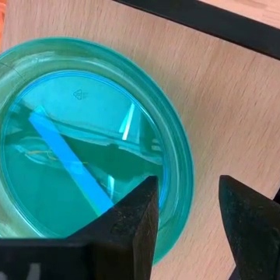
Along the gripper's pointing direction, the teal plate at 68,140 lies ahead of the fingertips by 0.06 meters.
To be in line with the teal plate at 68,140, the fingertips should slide 0.08 meters left.
